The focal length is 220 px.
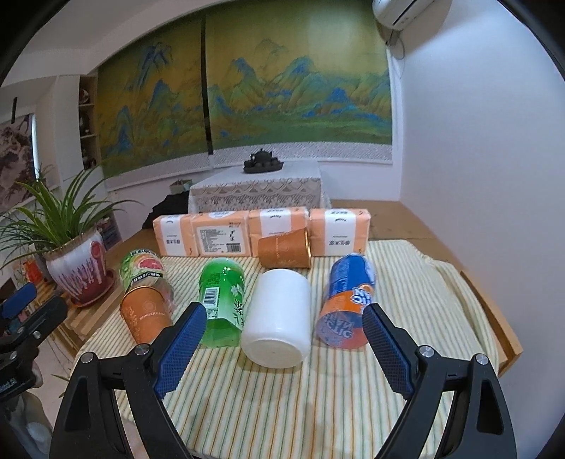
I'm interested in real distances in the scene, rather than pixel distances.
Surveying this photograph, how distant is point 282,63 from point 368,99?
0.718 metres

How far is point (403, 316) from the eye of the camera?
26.0 centimetres

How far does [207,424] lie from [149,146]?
7.238 feet

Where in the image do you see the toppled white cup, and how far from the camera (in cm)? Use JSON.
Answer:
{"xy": [277, 318], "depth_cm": 19.9}

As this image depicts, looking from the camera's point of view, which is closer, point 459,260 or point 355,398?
point 355,398

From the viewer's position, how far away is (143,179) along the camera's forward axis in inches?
70.57

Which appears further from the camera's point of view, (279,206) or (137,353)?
(279,206)

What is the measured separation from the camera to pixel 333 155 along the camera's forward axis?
1.572 meters

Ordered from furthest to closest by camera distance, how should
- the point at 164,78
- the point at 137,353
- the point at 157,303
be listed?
the point at 164,78 > the point at 157,303 > the point at 137,353

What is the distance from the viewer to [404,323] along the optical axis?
24.8 centimetres

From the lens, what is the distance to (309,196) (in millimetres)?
1026

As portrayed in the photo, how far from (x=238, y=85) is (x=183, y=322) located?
1.838m

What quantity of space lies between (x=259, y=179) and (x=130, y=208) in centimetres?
184.0

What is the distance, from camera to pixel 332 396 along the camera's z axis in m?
0.178

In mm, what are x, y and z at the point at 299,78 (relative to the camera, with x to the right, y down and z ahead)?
(119, -1257, 1294)

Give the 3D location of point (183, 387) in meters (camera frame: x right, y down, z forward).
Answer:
(-0.113, 0.161, 0.187)

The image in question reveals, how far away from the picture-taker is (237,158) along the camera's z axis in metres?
1.666

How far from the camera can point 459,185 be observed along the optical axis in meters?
0.795
